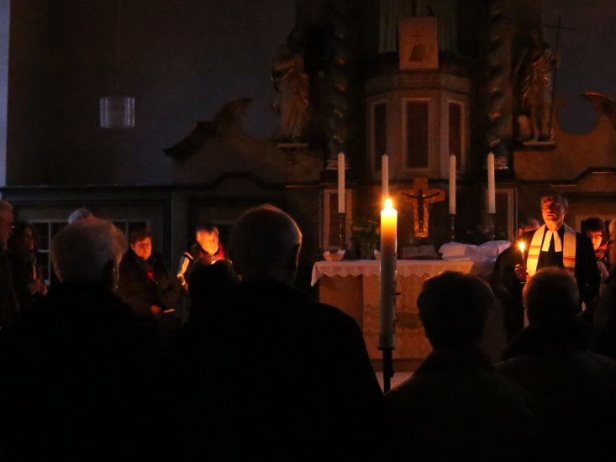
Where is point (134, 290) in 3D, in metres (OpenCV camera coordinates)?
(-0.91, 0.31, 5.14)

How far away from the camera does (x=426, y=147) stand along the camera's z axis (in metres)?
11.0

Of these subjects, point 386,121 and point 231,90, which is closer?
point 386,121

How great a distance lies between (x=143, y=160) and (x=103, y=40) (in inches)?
75.3

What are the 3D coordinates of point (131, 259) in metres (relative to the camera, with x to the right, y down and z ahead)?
(-0.92, 0.15, 5.13)

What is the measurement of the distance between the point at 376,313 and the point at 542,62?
3.99m

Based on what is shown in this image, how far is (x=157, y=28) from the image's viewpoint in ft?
47.7

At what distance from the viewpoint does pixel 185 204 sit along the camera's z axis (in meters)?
12.4

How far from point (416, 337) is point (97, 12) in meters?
8.29

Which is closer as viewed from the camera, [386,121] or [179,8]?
[386,121]

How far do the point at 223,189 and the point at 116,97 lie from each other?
6.40 ft

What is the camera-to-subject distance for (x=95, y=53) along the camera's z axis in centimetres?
1464

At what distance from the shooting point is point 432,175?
11.0m

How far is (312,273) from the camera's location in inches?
393

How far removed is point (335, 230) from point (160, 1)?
5381 millimetres

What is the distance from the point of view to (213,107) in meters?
14.4

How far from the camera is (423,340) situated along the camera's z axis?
351 inches

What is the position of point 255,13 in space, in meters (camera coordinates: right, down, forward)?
(-0.77, -3.26, 14.36)

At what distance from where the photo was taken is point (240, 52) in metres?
14.4

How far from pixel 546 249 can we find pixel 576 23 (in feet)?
27.1
